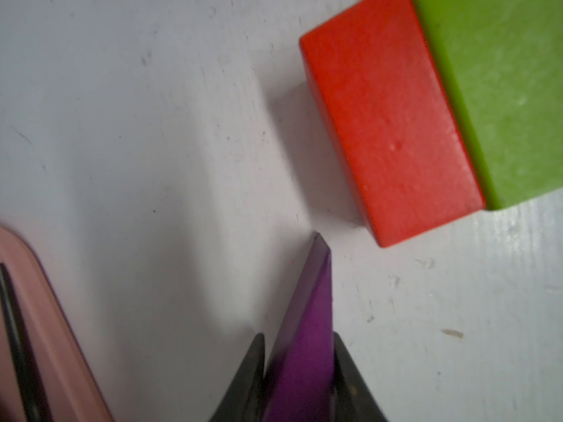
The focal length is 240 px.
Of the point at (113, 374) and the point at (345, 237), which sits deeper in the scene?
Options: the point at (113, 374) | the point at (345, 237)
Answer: the point at (113, 374)
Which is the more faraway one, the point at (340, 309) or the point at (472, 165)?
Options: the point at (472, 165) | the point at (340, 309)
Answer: the point at (340, 309)
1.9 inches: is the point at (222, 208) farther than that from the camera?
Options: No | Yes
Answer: Yes
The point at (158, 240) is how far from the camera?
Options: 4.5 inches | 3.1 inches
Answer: 4.5 inches
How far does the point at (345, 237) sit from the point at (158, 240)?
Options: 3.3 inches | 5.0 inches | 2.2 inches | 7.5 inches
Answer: 3.3 inches
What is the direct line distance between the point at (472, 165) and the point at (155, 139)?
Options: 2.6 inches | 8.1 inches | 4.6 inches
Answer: 4.6 inches
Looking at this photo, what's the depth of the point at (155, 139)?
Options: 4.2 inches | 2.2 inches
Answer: 4.2 inches
